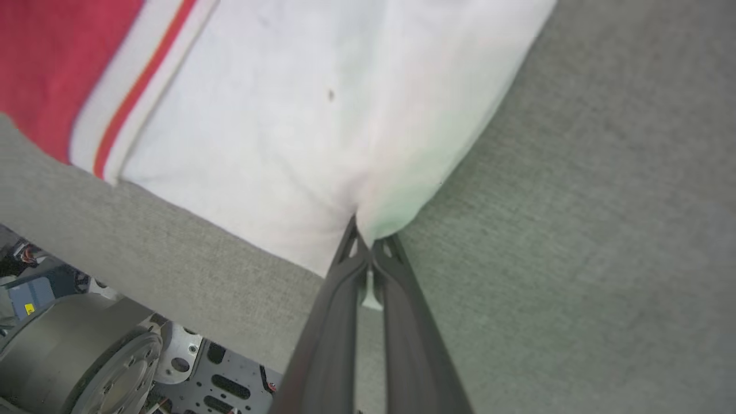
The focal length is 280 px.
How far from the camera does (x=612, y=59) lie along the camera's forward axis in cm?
7.3

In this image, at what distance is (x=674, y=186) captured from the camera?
0.261 ft

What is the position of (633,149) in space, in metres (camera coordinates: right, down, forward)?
(0.075, -0.015, 0.075)

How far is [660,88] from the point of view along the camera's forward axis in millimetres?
74

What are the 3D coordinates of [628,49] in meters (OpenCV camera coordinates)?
(0.071, -0.042, 0.072)

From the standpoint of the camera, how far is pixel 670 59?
0.238 ft

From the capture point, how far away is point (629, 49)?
72mm

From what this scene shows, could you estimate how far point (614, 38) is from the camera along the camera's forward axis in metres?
0.071

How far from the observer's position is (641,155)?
0.076 m

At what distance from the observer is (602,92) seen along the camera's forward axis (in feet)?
0.243

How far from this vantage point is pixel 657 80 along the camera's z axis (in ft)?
0.241
